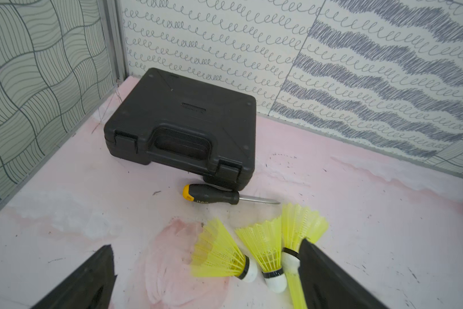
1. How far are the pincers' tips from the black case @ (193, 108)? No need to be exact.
The black case @ (193, 108) sits 26 cm from the gripper's fingertips.
